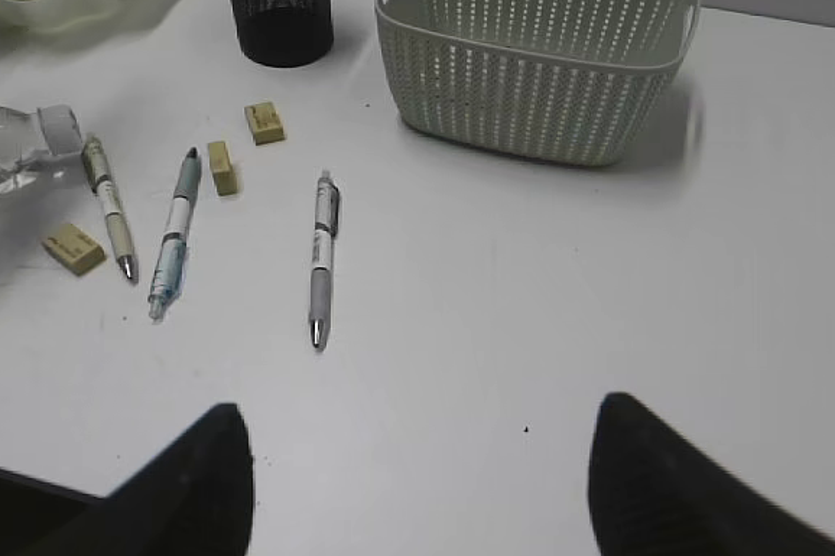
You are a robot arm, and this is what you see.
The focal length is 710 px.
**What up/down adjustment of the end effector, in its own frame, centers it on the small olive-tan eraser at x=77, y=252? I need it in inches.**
3.1 in down

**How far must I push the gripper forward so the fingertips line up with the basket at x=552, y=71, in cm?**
35.2 cm

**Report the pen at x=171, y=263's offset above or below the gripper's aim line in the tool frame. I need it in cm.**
8.6 cm down

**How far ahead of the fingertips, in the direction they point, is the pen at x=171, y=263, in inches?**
12.2 in

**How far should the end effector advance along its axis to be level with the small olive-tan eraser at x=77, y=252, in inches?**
12.2 in

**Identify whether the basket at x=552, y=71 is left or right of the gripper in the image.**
right

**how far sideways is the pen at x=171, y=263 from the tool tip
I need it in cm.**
15.0 cm left

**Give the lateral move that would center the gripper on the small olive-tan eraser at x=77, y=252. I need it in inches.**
8.0 in left

